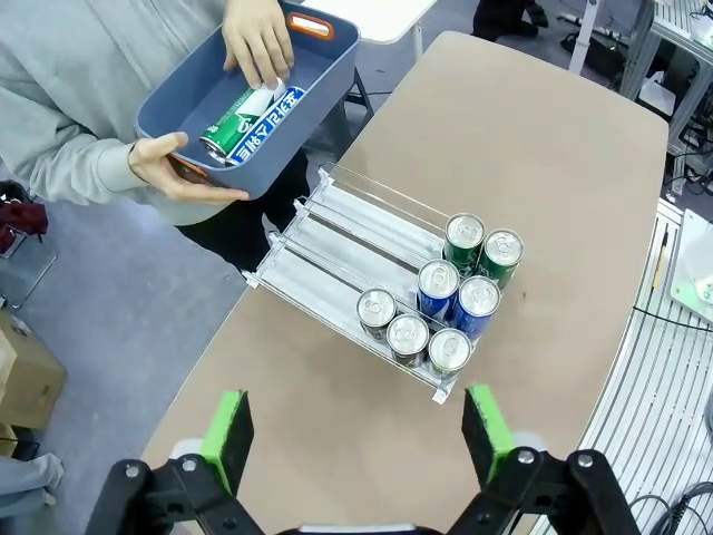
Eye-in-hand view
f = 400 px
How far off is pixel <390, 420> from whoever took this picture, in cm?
about 56.3 cm
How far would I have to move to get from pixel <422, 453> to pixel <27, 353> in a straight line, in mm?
about 1909 mm
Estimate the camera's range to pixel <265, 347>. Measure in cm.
about 63.2 cm
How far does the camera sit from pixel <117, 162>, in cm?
about 43.1 cm
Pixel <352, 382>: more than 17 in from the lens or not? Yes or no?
yes
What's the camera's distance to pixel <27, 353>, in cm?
about 142.6 cm
